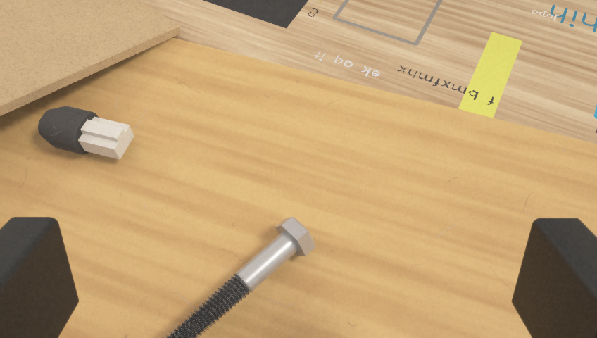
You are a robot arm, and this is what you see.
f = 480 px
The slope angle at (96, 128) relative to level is 0 deg.
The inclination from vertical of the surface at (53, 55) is 80 deg.
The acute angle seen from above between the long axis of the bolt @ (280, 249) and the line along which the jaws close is 44 deg.
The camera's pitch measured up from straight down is 34 deg.
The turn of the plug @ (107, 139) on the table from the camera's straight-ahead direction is 72 deg.
